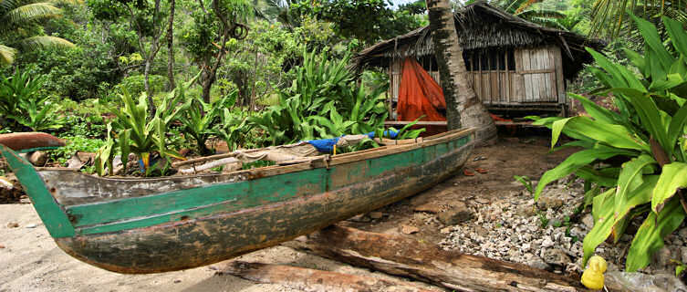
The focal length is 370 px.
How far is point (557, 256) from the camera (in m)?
2.975
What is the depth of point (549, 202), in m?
3.715
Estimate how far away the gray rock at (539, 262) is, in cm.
297.2
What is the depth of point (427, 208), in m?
4.430
